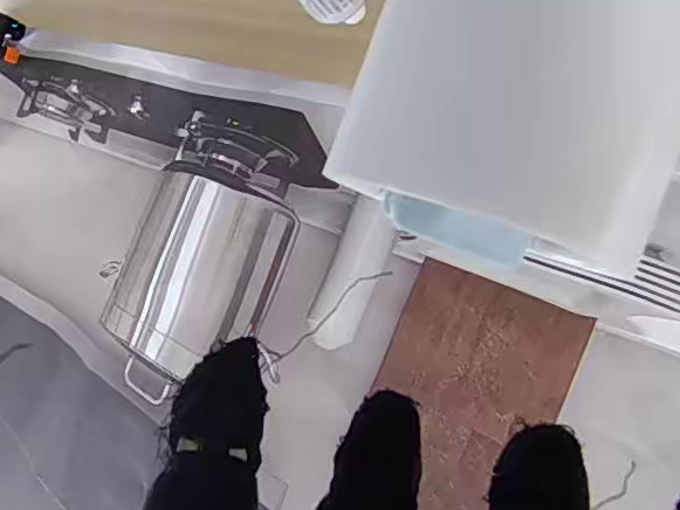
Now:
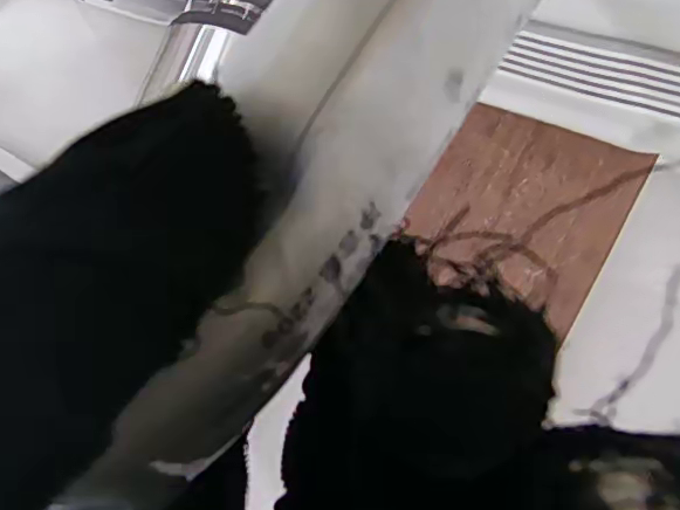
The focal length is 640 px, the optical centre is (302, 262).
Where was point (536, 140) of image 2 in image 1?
[496, 300]
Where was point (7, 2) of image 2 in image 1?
[1, 140]
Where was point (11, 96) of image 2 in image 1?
[7, 226]
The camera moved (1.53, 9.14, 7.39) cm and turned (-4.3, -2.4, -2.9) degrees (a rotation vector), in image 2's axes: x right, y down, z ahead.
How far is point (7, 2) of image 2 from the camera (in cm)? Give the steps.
In image 1: (1, 140)
Lens distortion: small
Corrected for the turn = (1, 140) rotated by (4.3, 2.4, 2.9) degrees = (36, 78)
Disparity in y = 78 − 2 = 76 px
Pixels from centre = 78 − 262 = -184 px
Depth = (focal length × move down − pixels from centre × move ahead) / disparity = (640 × 9.14 − (-184) × 7.39) / 76 = (5849.6 − (-1359.76)) / 76 = 7209.36 / 76 = 94.9 cm
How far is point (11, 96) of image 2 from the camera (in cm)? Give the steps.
In image 1: (7, 226)
Lens distortion: small
Corrected for the turn = (7, 226) rotated by (4.3, 2.4, 2.9) degrees = (40, 165)
Disparity in y = 165 − 96 = 69 px
Pixels from centre = 165 − 262 = -97 px
Depth = (focal length × move down − pixels from centre × move ahead) / disparity = (640 × 9.14 − (-97) × 7.39) / 69 = (5849.6 − (-716.83)) / 69 = 6566.43 / 69 = 95.2 cm
